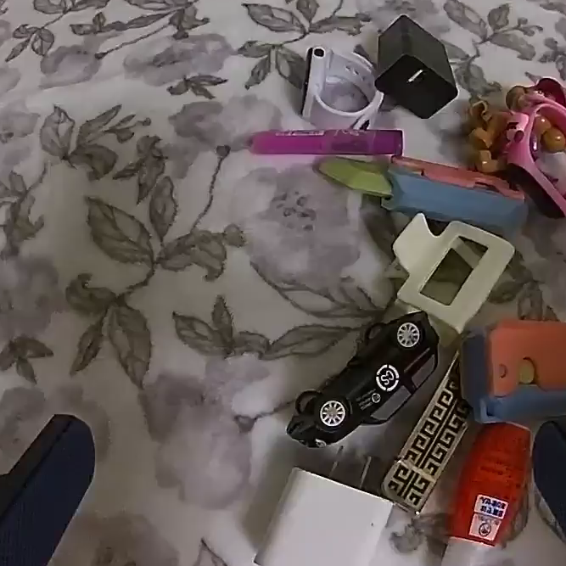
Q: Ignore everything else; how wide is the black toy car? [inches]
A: 1.1 inches
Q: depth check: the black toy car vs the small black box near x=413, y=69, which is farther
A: the small black box
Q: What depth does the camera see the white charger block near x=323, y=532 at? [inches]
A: 6.9 inches
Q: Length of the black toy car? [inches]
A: 2.8 inches
